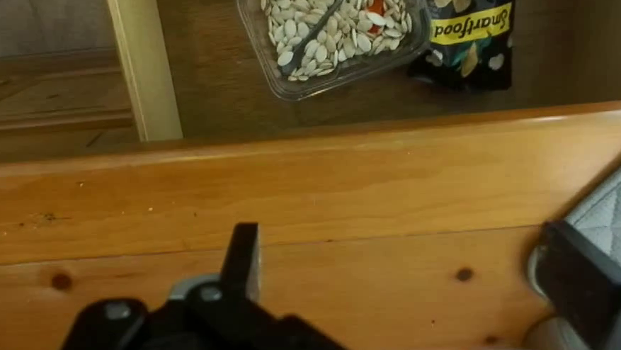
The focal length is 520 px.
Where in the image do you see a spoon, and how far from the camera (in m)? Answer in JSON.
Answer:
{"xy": [338, 3], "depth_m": 0.547}

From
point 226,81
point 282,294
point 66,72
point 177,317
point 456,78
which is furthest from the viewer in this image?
point 66,72

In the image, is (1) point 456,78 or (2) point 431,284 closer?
(2) point 431,284

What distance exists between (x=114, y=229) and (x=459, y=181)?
276mm

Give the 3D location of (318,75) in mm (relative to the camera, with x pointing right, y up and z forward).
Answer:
(8, 110, 574)

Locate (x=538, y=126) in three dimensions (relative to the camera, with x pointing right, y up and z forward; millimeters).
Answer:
(165, 35, 379)

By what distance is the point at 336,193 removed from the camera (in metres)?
0.402

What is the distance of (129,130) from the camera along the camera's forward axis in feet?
2.102

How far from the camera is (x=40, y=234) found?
1.376 ft

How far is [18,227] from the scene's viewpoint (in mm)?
417

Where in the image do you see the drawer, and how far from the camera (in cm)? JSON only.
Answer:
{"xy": [134, 23], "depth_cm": 51.4}

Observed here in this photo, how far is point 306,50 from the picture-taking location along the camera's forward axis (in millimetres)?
568

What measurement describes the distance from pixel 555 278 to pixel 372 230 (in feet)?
0.876

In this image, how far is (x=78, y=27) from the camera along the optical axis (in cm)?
120.9

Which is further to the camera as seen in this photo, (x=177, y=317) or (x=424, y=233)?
(x=424, y=233)

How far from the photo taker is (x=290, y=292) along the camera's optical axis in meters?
0.442

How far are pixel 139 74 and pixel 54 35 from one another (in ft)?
2.816

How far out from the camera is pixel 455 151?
387 millimetres

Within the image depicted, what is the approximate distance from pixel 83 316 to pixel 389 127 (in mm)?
317

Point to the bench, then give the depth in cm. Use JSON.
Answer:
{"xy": [372, 285], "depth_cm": 43.8}
